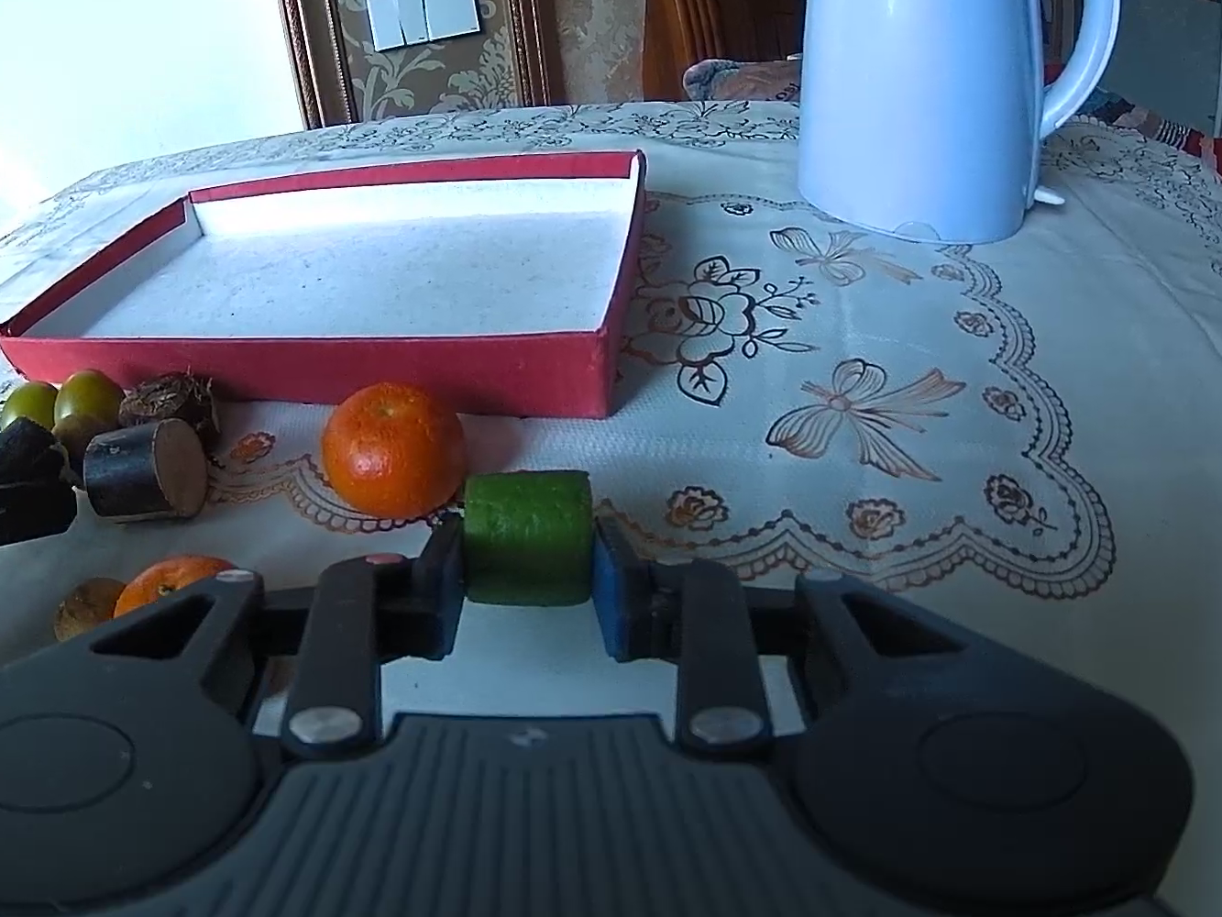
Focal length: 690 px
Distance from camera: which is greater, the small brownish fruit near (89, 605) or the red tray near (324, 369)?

The red tray

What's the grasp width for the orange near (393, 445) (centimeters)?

4.3 centimeters

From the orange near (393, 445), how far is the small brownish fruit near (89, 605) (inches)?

4.1 inches

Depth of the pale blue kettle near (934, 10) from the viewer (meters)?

0.264 meters

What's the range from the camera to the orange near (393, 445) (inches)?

7.3 inches

